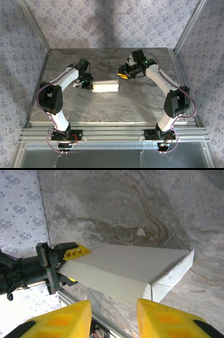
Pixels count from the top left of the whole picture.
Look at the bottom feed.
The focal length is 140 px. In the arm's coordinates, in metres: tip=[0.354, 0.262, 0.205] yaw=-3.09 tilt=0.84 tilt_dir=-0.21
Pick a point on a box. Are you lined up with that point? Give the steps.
Box: at (129, 266)
Where the gripper would land, going straight down: (183, 264)
Gap right in the picture ≈ -0.052 m
Gap up in the picture ≈ -0.003 m
Picture right, in the arm's axes = (cos(yaw), sin(yaw)) = (cos(-3.09), sin(-3.09)) = (-0.999, -0.052)
Picture up, in the arm's axes = (-sin(yaw), cos(yaw)) = (0.052, -0.999)
Move = gap right × picture right + gap up × picture up = -0.052 × (-0.999, -0.052) + (-0.003) × (0.052, -0.999) = (0.052, 0.006) m
Goal = tip + move = (0.354, 0.262) + (0.052, 0.006) = (0.406, 0.268) m
Length of the move = √(0.052² + 0.006²) = 0.052 m
Lined up (within 0.02 m)? 0.052 ≥ 0.02, so no
